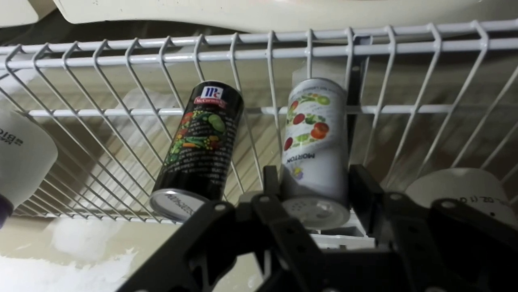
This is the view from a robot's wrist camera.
Question: Depth estimate for the black can, please. Answer in millimetres.
Answer: 165 mm

Question: Would a 70 mm slot accommodate the black can widthwise? Answer yes or no.
Answer: Yes

Question: Would you mind estimating how wide the white container at (x=313, y=181) is, in millimetres?
Answer: 36 mm

Question: Work out how far the white container at (x=313, y=181) is from the camera's viewpoint. Answer in millimetres.
Answer: 153 mm

Question: What is the length of the black can at its widest or tallest, whichever is longer, in millimetres?
Answer: 96 mm

